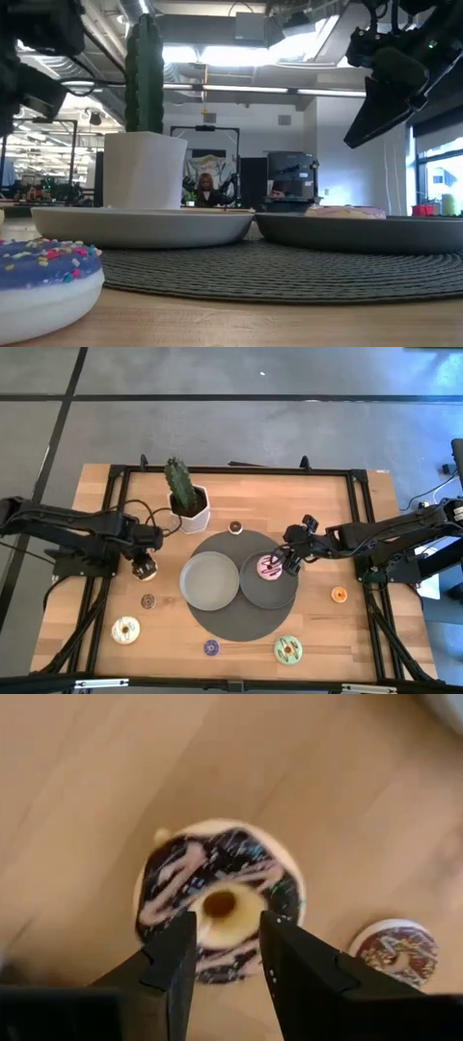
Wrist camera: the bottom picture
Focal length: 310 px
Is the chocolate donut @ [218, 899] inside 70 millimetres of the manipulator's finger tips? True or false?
True
